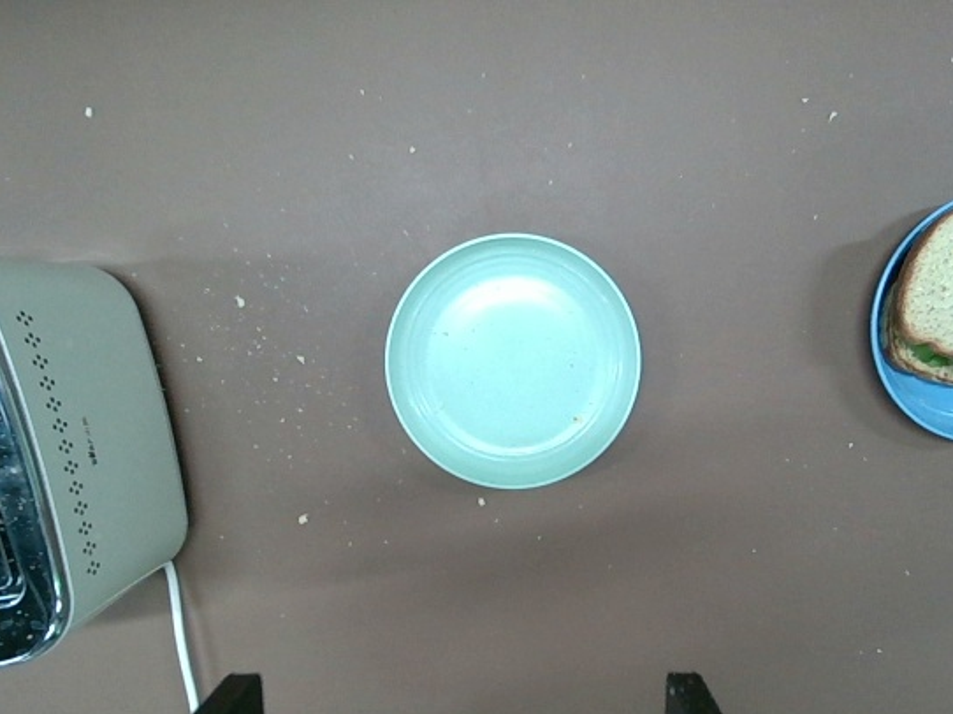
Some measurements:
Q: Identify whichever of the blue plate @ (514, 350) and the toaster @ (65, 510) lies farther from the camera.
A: The blue plate.
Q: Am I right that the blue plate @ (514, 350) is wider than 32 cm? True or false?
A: False.
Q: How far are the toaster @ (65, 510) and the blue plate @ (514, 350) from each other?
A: 32.4 cm.
